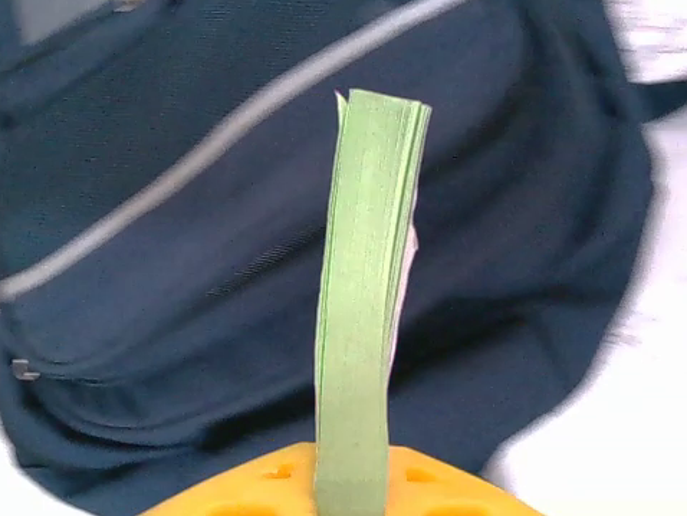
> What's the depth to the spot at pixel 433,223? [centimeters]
19.2 cm from the camera.
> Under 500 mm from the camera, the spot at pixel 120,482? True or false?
true
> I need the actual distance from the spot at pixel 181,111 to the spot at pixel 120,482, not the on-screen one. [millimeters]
158 mm
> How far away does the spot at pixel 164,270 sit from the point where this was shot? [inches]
That's 8.2 in.
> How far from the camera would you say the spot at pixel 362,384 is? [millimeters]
That's 76 mm.
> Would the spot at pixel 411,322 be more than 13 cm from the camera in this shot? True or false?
true
